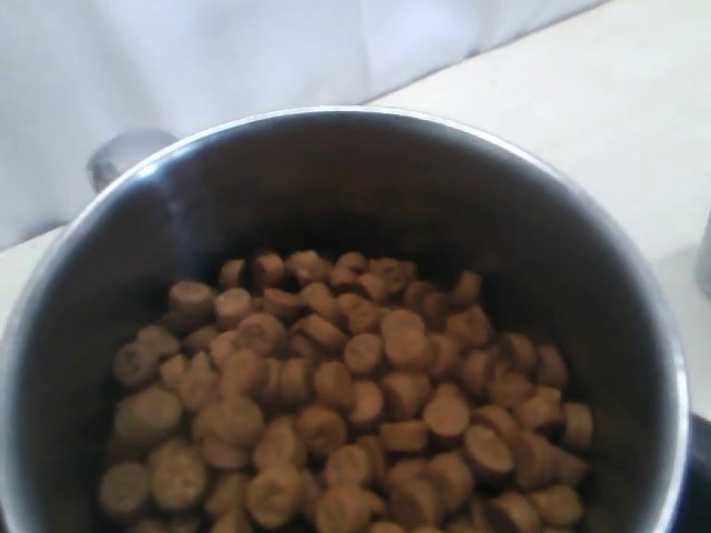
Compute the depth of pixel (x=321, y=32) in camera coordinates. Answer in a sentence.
Pixel (x=321, y=32) appears at a camera distance of 42 centimeters.
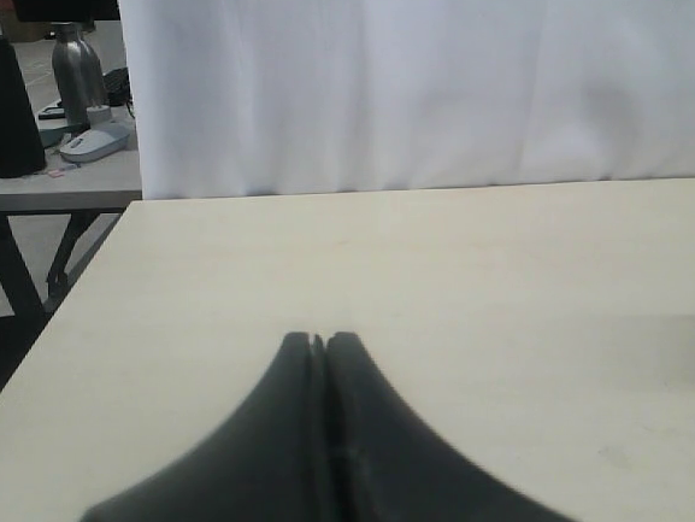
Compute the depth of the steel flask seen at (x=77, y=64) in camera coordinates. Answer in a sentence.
The steel flask seen at (x=77, y=64) appears at a camera distance of 87 centimeters.
